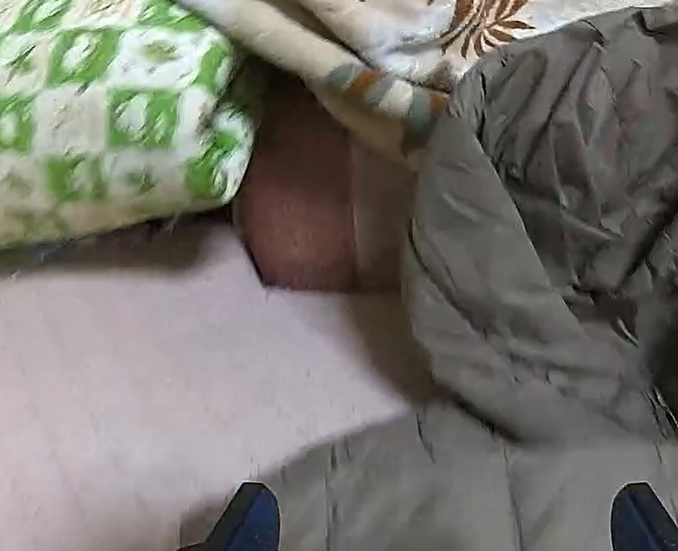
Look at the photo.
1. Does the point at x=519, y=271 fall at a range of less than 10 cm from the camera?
No.
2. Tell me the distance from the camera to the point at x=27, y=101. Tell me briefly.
It's 29.2 cm away.
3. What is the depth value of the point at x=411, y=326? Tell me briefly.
About 29.3 cm.
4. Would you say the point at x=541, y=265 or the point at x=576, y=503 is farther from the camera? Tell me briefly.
The point at x=541, y=265 is more distant.
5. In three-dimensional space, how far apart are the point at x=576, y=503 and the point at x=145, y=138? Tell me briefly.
approx 28.3 cm
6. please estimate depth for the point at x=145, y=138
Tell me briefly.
Roughly 29.7 cm from the viewpoint.
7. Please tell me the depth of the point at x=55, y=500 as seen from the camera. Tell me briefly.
I'd estimate 27.9 cm.
